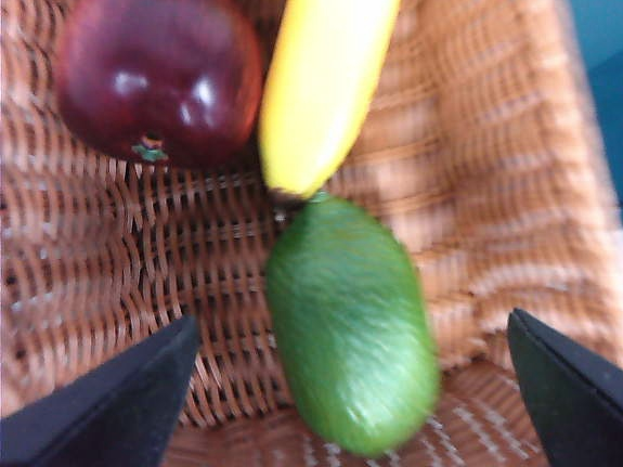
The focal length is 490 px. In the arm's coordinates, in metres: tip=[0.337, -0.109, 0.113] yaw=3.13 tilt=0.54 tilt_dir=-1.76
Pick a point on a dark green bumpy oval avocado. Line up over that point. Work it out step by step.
Dark green bumpy oval avocado: pixel (353, 326)
Going straight down, the gripper lands at: (349, 320)
Offset right in the image ≈ 0.002 m
Offset up in the image ≈ -0.001 m
Image right, in the arm's axes = (cos(yaw), sin(yaw)) = (cos(3.13), sin(3.13)) = (-1.000, 0.012)
Image up, in the arm's axes = (-sin(yaw), cos(yaw)) = (-0.012, -1.000)
Move = offset right · image right + offset up · image up = 0.002 · (-1.000, 0.012) + (-0.001) · (-0.012, -1.000) = (-0.002, 0.001) m
New position = tip + move = (0.337, -0.109) + (-0.002, 0.001) = (0.335, -0.108) m
Length of the move = √((-0.002)² + 0.001²) = 0.002 m
Lined up already (within 0.02 m)? 0.002 < 0.02, so yes
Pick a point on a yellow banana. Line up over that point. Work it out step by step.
Yellow banana: pixel (326, 66)
Going straight down, the gripper lands at: (349, 320)
Offset right in the image ≈ -0.006 m
Offset up in the image ≈ 0.086 m
Image right, in the arm's axes = (cos(yaw), sin(yaw)) = (cos(3.13), sin(3.13)) = (-1.000, 0.012)
Image up, in the arm's axes = (-sin(yaw), cos(yaw)) = (-0.012, -1.000)
Move = offset right · image right + offset up · image up = -0.006 · (-1.000, 0.012) + 0.086 · (-0.012, -1.000) = (0.005, -0.086) m
New position = tip + move = (0.337, -0.109) + (0.005, -0.086) = (0.342, -0.195) m
Length of the move = √(0.005² + (-0.086)²) = 0.086 m
Lined up already (within 0.02 m)? 0.086 ≥ 0.02, so no
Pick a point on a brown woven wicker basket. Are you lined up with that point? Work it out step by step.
Brown woven wicker basket: pixel (488, 165)
Going straight down, the gripper lands at: (349, 320)
Offset right in the image ≈ 0.057 m
Offset up in the image ≈ 0.058 m
Image right, in the arm's axes = (cos(yaw), sin(yaw)) = (cos(3.13), sin(3.13)) = (-1.000, 0.012)
Image up, in the arm's axes = (-sin(yaw), cos(yaw)) = (-0.012, -1.000)
Move = offset right · image right + offset up · image up = 0.057 · (-1.000, 0.012) + 0.058 · (-0.012, -1.000) = (-0.058, -0.057) m
New position = tip + move = (0.337, -0.109) + (-0.058, -0.057) = (0.279, -0.166) m
Length of the move = √((-0.058)² + (-0.057)²) = 0.081 m
Lined up (within 0.02 m)? 0.081 ≥ 0.02, so no
